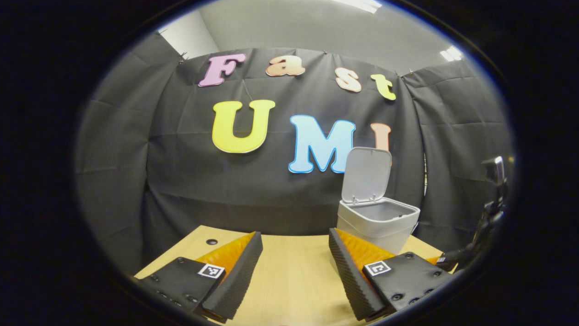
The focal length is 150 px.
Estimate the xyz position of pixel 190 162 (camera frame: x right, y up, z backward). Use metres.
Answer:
(-0.555, 0.008, -0.689)

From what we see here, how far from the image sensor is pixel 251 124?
2.469 feet

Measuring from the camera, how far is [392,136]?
0.87m

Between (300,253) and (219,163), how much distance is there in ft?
2.10

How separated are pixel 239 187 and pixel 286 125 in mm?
447

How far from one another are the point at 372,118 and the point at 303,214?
2.739ft

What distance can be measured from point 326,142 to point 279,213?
1.631 ft

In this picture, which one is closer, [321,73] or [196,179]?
[196,179]

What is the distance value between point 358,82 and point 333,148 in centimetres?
68.9

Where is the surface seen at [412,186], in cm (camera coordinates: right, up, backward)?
(96.7, -19.8, -84.7)

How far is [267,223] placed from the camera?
0.71 meters

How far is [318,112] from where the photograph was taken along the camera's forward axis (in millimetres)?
813

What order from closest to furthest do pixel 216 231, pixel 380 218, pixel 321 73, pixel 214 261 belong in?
1. pixel 214 261
2. pixel 380 218
3. pixel 216 231
4. pixel 321 73

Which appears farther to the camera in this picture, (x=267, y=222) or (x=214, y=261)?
(x=267, y=222)

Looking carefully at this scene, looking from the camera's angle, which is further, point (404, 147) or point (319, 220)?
point (404, 147)

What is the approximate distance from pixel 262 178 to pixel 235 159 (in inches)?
7.03

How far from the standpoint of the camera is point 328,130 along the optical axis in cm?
80.6

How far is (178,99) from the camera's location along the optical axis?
70.6 cm

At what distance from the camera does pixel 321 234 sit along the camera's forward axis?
73.2cm

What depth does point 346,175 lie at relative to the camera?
1.532 feet

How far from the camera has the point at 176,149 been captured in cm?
68.3

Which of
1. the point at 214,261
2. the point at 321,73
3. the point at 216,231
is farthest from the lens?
the point at 321,73

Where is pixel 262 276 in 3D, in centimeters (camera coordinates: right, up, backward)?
(-9.3, -44.7, -36.1)
